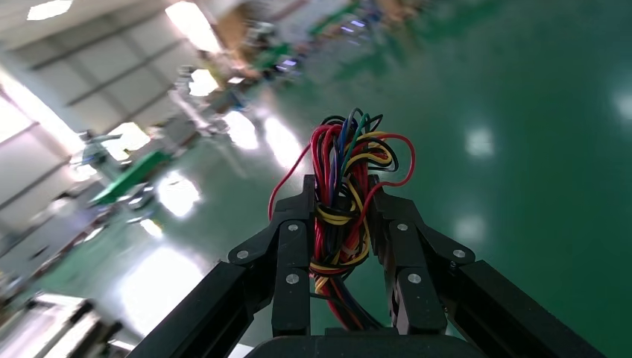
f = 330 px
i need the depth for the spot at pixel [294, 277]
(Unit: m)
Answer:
0.086 metres
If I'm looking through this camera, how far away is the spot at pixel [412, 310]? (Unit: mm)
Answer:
75 millimetres
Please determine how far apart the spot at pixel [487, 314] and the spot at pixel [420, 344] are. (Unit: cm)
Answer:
3.2 centimetres
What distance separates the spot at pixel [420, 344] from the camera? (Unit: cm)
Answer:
6.1 centimetres
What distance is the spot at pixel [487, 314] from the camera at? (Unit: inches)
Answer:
3.2 inches
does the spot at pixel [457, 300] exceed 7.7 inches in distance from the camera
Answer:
no
